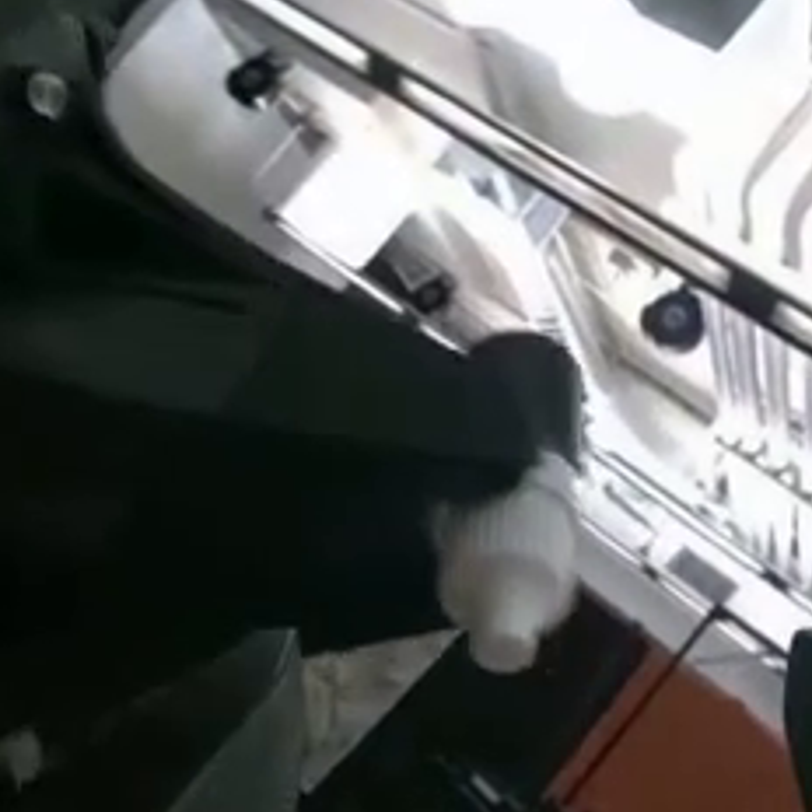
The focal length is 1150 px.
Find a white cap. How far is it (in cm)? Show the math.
Pixel: (512, 540)
Endpoints: (507, 495), (507, 670)
Size in the image = 670 − 495 = 175 px
Actual size ≈ 2.0 cm
Depth = focal length × actual size / size in the image = 1150 × 2.0 / 175 = 13.1 cm
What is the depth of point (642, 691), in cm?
423.8
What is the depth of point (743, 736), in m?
4.008
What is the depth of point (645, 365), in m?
4.805
